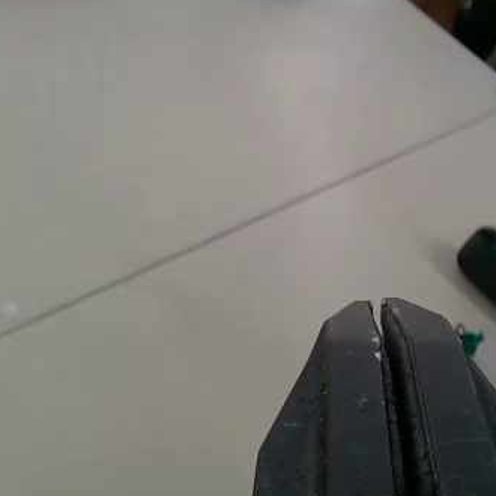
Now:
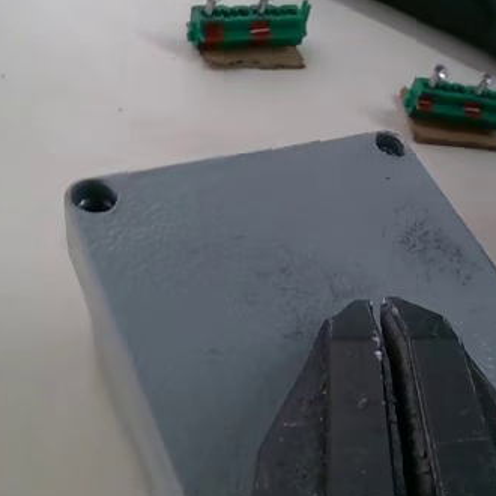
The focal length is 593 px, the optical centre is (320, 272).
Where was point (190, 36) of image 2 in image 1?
hidden
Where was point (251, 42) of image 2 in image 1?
hidden
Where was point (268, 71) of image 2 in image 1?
hidden
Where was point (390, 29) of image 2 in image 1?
out of view
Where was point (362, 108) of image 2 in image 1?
out of view
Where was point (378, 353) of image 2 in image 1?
on the gripper
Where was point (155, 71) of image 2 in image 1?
hidden
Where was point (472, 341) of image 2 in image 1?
out of view
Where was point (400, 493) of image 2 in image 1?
on the gripper
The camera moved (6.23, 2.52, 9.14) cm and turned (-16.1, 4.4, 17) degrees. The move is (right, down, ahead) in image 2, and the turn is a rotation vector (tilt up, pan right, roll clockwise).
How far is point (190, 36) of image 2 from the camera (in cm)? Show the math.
In image 1: hidden, so can't triangulate
Depth by eye: about 22.0 cm
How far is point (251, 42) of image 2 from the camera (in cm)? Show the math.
In image 1: hidden, so can't triangulate
Depth by eye: about 22.9 cm
